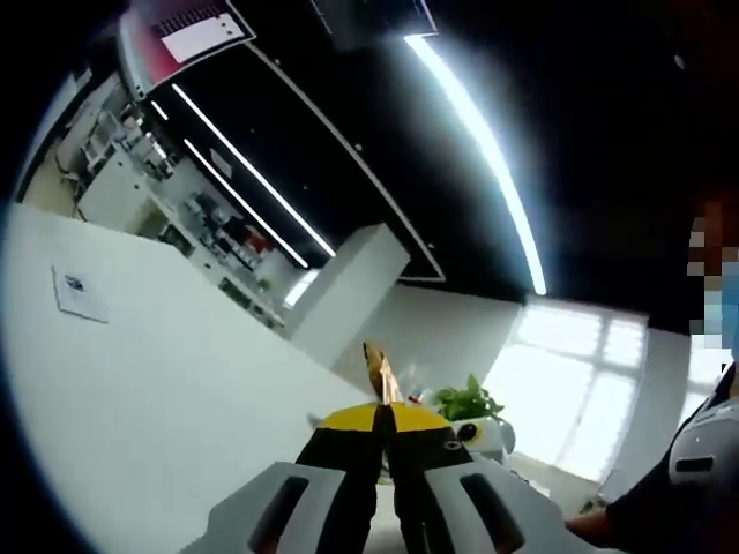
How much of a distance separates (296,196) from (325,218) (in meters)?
0.70

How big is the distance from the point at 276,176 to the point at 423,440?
466.4cm

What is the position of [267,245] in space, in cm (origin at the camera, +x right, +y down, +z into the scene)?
(-243.9, -98.3, 479.0)

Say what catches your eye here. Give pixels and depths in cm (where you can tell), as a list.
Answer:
- green plant [467, 403]: 98.3 cm
- white wall [173, 381]

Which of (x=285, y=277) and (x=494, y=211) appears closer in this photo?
(x=494, y=211)

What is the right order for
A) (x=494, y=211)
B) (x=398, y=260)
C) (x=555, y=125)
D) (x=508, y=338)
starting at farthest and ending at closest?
1. (x=398, y=260)
2. (x=508, y=338)
3. (x=494, y=211)
4. (x=555, y=125)

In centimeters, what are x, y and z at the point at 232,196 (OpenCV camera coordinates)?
(-314.3, -199.8, 421.4)

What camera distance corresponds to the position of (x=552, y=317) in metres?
2.33

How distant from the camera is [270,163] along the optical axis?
11.574ft

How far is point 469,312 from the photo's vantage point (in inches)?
125.77

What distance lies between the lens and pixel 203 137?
10.902 ft

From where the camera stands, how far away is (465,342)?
2.91 m

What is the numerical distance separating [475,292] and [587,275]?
1.65 m

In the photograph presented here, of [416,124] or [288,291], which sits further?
[288,291]

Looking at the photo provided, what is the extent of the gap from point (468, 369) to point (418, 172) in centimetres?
229.5

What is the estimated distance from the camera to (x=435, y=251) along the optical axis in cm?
327.3

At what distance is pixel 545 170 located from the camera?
1523 millimetres

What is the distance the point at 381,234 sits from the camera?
125.66 inches
